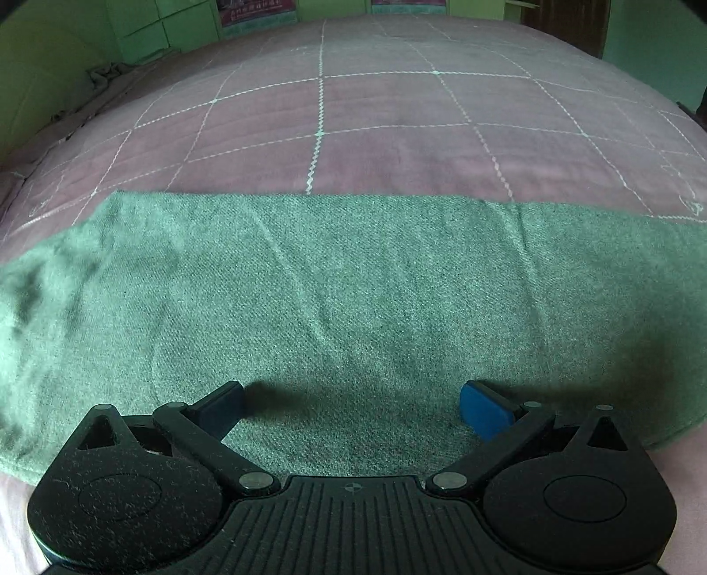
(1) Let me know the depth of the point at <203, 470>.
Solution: I'd estimate 2.4 inches.
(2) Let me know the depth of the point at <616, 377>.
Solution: I'd estimate 4.9 inches.
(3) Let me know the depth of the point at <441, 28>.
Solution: I'd estimate 22.7 inches.
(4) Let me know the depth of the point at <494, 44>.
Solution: I'd estimate 18.5 inches.
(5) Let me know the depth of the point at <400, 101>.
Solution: I'd estimate 11.9 inches.
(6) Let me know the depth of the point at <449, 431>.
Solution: I'd estimate 5.1 inches.
